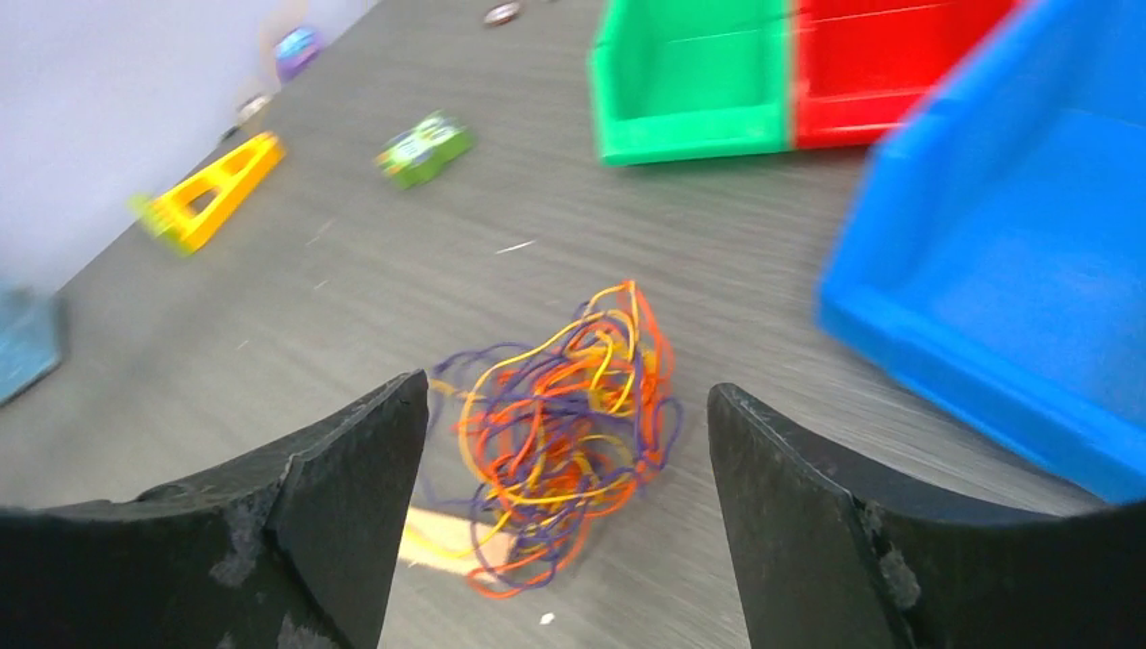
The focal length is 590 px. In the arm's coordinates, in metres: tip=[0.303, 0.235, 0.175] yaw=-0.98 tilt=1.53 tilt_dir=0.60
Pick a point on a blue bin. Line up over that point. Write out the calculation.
Blue bin: pixel (984, 284)
Spot straight below the gripper: (665, 561)
Offset right in the picture ≈ 0.179 m
Offset up in the picture ≈ 0.122 m
Picture right, in the arm's axes = (cos(yaw), sin(yaw)) = (cos(-0.98), sin(-0.98)) = (0.557, -0.830)
Picture up, in the arm's axes = (-sin(yaw), cos(yaw)) = (0.830, 0.557)
Move = offset right × picture right + offset up × picture up = 0.179 × (0.557, -0.830) + 0.122 × (0.830, 0.557) = (0.201, -0.081) m
Goal = tip + move = (0.303, 0.235) + (0.201, -0.081) = (0.504, 0.154) m
Length of the move = √(0.201² + (-0.081)²) = 0.217 m
Already lined up (within 0.02 m)? 0.217 ≥ 0.02, so no
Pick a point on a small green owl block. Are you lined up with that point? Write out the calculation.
Small green owl block: pixel (419, 152)
Spot straight below the gripper: (665, 561)
Offset right in the picture ≈ -0.167 m
Offset up in the picture ≈ 0.326 m
Picture right, in the arm's axes = (cos(yaw), sin(yaw)) = (cos(-0.98), sin(-0.98)) = (0.557, -0.830)
Picture up, in the arm's axes = (-sin(yaw), cos(yaw)) = (0.830, 0.557)
Move = offset right × picture right + offset up × picture up = -0.167 × (0.557, -0.830) + 0.326 × (0.830, 0.557) = (0.178, 0.320) m
Goal = tip + move = (0.303, 0.235) + (0.178, 0.320) = (0.481, 0.555) m
Length of the move = √(0.178² + 0.320²) = 0.366 m
Lined up (within 0.02 m)? 0.366 ≥ 0.02, so no
